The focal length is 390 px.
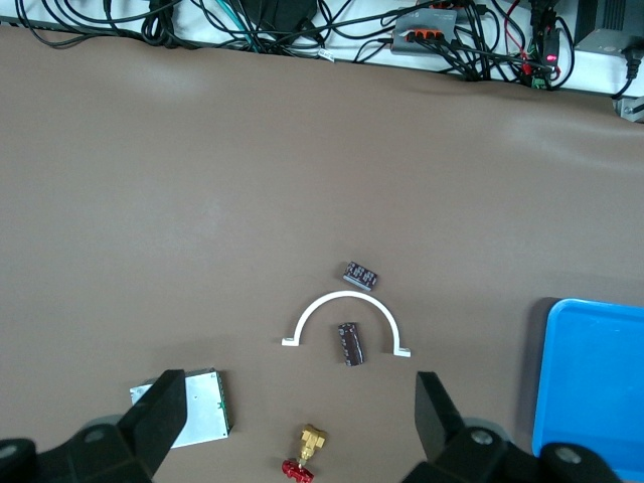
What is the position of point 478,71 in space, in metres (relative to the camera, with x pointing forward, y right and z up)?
(0.637, 0.252, 0.286)

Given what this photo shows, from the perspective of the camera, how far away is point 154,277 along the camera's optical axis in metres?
0.618

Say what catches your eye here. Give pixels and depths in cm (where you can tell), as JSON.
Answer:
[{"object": "dark cylindrical capacitor", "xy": [350, 344], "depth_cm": 59.7}, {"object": "white half-ring", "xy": [348, 294]}, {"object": "red-handled valve", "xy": [307, 455], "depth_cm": 58.6}]

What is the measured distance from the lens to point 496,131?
2.105ft

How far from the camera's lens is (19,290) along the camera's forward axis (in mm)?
610

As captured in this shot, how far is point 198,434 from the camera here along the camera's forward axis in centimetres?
57.4

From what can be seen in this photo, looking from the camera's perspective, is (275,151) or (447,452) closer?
(447,452)

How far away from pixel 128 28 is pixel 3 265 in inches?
16.90

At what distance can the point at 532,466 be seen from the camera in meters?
0.100

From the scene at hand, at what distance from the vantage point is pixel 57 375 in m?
0.606

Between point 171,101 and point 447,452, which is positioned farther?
point 171,101

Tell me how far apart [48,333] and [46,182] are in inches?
9.45

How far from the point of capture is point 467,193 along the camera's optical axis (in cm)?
63.6

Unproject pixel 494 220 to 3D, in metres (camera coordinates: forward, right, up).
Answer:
(0.635, 0.277, 0.041)

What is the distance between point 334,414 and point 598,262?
1.628ft

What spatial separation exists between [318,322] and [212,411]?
204 mm

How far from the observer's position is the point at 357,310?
62.3 centimetres
